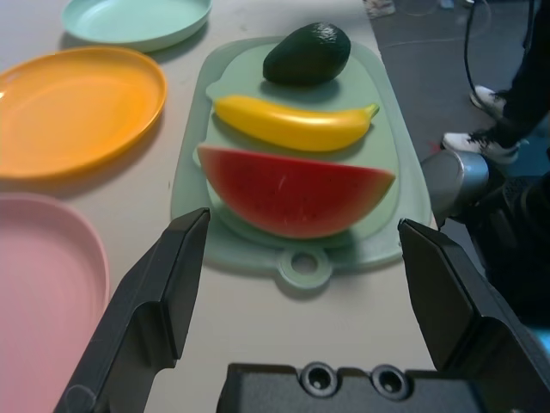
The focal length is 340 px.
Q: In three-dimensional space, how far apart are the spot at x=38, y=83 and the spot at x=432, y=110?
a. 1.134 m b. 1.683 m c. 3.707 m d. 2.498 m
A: b
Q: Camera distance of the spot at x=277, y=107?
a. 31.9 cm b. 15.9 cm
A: a
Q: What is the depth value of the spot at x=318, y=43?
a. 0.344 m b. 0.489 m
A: a
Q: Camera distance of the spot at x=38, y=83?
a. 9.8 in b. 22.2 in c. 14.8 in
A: c
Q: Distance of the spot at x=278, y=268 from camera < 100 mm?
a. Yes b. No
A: b
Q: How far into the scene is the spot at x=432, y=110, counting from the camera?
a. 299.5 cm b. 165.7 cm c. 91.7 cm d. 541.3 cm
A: b
